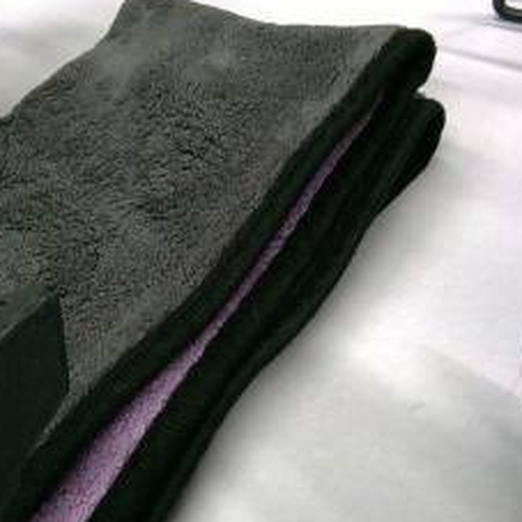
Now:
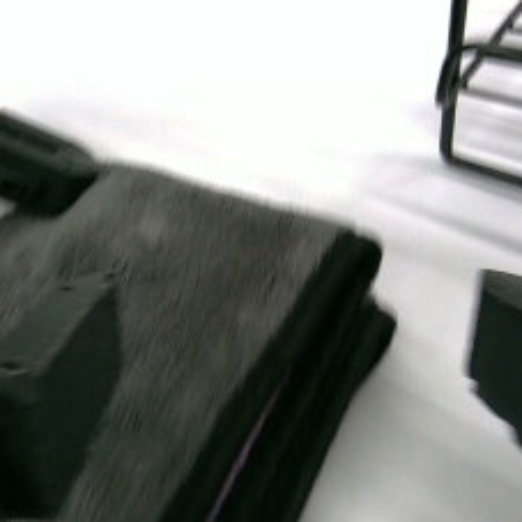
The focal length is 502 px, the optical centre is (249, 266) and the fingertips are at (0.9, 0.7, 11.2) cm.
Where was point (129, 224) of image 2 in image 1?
[200, 54]
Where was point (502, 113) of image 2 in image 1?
out of view
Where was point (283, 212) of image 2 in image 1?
[346, 27]
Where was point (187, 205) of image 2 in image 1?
[254, 37]
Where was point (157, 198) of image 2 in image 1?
[226, 33]
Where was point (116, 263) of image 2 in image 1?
[187, 87]
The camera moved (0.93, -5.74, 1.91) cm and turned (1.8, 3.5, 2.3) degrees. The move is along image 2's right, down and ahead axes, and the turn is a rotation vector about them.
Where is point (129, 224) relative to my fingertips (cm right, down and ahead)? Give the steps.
Match in image 1: (200, 54)
Lens distortion: small
With the camera's turn undone = (200, 54) rotated by (-1.8, -3.5, -2.3) degrees = (161, 73)
Disparity in y = 73 - 224 = -151 px
Pixels from centre = 73 - 266 = -193 px
Depth = (focal length * move down - pixels from centre * move ahead) / disparity = (502 * (-5.74) - (-193) * 1.91) / (-151) = (-2881.48 - (-368.63)) / (-151) = -2512.85 / (-151) = 16.6 cm
Right of the camera = (x - centre x) * depth / focal length = (129 - 249) * 16.6 / 502 = -4.0 cm
Down from the camera = (y - centre y) * depth / focal length = (224 - 266) * 16.6 / 502 = -1.4 cm
Offset = (right, down, depth) - fingertips = (-4.0, -1.4, 16.6) - (0.9, 0.7, 11.2) = (-4.9, -2.1, 5.4) cm
If I closed now, would that point be between the fingertips? no
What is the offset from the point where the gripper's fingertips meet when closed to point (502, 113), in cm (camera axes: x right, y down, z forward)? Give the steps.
Match in image 1: out of view, so can't triangulate
Estimated depth ~ 19.4 cm
Right of the camera ~ 9.9 cm
Down from the camera ~ -6.0 cm
Offset = (right, down, depth) - fingertips = (9.9, -6.0, 19.4) - (0.9, 0.7, 11.2) = (9.0, -6.7, 8.2) cm
If I closed now, would that point be between the fingertips? no
